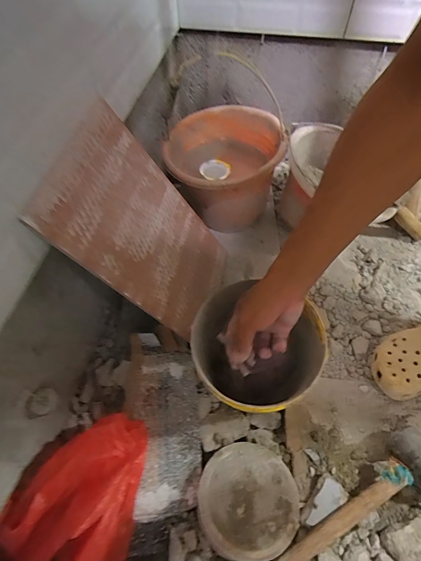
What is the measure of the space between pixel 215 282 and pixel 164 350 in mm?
181

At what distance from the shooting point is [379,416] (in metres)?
0.594

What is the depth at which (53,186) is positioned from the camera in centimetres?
40.0

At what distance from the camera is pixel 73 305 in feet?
1.851

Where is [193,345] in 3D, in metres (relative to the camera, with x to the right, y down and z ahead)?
(-0.025, 0.095, 0.474)

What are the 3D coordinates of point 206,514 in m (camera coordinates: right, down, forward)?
(-0.006, 0.344, 0.477)

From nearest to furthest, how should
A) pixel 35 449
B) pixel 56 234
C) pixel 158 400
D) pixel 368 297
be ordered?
pixel 56 234
pixel 35 449
pixel 158 400
pixel 368 297

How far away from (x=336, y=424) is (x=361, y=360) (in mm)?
147

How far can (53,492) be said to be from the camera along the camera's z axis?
0.428m

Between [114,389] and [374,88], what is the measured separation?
1.979 feet

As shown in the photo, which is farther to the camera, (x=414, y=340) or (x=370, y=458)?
(x=414, y=340)

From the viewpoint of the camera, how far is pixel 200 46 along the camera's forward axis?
88.3 cm

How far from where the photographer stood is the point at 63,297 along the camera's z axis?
531 mm

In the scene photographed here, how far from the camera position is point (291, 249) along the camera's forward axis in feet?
1.225

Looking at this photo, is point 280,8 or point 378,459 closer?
point 378,459

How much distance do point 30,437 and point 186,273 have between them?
1.187 ft

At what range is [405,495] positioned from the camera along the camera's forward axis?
52.0 centimetres

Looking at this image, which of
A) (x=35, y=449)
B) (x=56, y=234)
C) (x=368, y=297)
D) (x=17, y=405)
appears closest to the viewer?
(x=56, y=234)

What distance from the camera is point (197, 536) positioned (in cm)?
50.2

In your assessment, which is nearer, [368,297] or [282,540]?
[282,540]

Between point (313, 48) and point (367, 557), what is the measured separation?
1084 mm

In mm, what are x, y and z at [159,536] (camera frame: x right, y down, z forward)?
(-77, 385, 486)

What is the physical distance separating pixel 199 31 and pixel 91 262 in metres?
0.783
